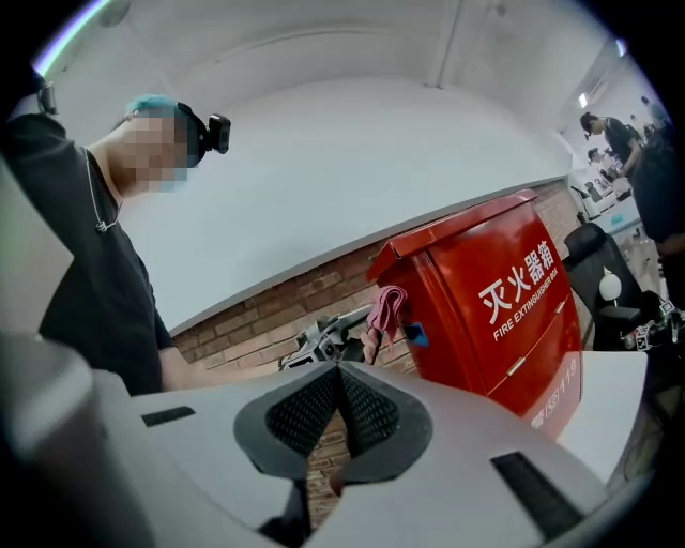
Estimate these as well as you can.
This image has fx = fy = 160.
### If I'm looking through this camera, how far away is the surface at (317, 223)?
about 50.7 cm

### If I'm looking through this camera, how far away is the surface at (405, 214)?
about 51.7 cm

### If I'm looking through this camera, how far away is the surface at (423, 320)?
about 19.7 cm

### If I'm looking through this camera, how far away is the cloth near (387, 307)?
about 23.0 cm

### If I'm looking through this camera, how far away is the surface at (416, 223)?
about 56.4 cm

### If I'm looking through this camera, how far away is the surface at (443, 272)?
about 16.7 cm

